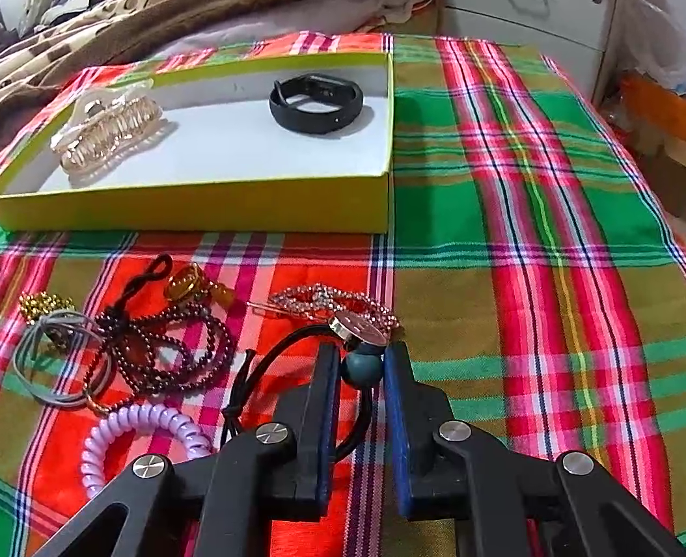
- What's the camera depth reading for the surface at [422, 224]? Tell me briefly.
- The camera is 187 mm from the surface at [422, 224].
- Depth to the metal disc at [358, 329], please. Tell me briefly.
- 126 mm.
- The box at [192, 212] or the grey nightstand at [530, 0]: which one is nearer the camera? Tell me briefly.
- Closer: the box
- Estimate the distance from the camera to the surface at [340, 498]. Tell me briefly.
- Looks like 116 mm.
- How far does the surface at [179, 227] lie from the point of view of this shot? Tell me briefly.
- Its depth is about 193 mm.
